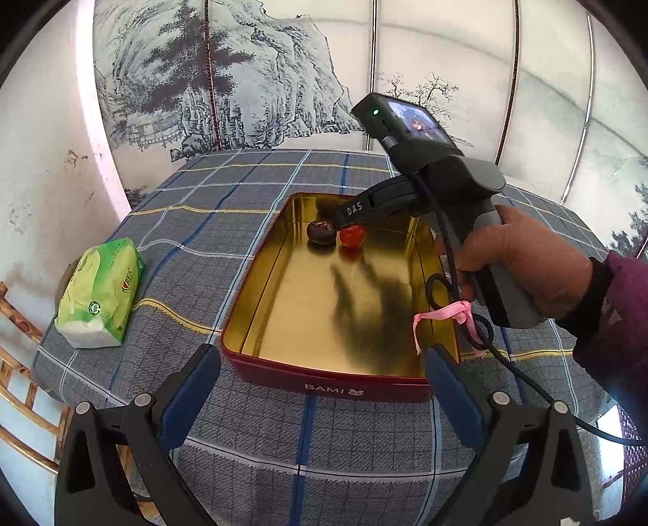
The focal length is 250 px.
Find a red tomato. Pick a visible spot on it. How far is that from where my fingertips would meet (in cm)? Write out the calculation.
Where the fingertips would meet: at (321, 340), depth ≈ 13.1 cm
Red tomato: at (352, 236), depth ≈ 30.0 cm
Ahead = object depth - fingertip depth = 30.0 - 13.1 = 16.9 cm
Right of the fingertips ≈ 3.7 cm
Down from the fingertips ≈ -8.2 cm
Total distance = √(ahead² + right² + down²) = √(16.9² + 3.7² + (-8.2)²) = 19.1 cm
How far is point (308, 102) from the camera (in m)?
0.63
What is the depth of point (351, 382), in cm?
15.4
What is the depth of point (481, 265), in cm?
15.4
